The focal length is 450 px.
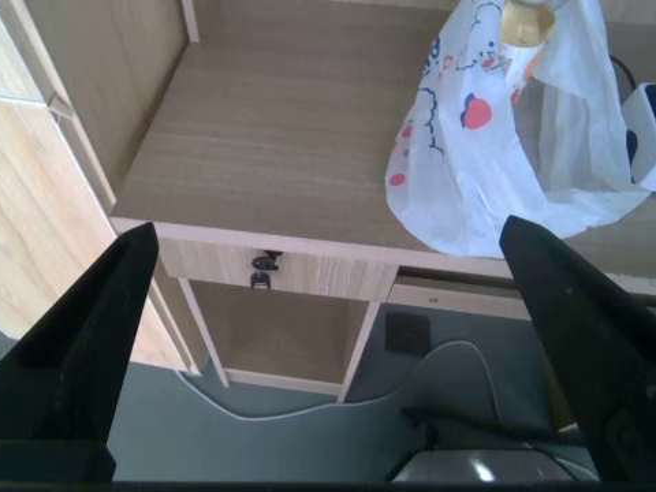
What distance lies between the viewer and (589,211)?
0.430 metres

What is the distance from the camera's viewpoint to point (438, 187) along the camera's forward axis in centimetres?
45.0

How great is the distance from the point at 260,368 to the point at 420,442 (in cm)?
40.9

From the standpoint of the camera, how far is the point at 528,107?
61.1cm

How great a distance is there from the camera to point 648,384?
83 mm

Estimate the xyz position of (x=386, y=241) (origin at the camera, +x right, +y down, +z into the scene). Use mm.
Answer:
(59, -4, 485)

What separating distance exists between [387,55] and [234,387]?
32.38 inches

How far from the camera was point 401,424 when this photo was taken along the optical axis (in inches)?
42.66

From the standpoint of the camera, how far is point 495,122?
397mm

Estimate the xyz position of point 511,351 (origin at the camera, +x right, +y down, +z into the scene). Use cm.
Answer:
(46.6, 27.3, 121.0)

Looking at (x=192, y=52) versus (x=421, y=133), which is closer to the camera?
(x=421, y=133)

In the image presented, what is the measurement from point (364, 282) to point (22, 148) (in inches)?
16.47

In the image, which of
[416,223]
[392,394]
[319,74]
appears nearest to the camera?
[416,223]

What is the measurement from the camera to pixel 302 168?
53.7 cm

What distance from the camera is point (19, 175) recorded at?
0.500 meters

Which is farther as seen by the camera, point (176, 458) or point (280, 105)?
point (176, 458)

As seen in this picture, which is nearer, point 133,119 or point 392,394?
point 133,119

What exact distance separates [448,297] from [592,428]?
1.665ft

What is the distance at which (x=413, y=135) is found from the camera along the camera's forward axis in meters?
0.489

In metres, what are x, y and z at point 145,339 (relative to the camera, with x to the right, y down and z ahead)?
(-0.372, 0.191, 0.889)

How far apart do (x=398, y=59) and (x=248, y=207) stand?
1.145 feet

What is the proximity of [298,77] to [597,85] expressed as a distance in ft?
1.175

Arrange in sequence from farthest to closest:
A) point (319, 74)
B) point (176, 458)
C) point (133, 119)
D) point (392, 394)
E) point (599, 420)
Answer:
1. point (392, 394)
2. point (176, 458)
3. point (319, 74)
4. point (133, 119)
5. point (599, 420)
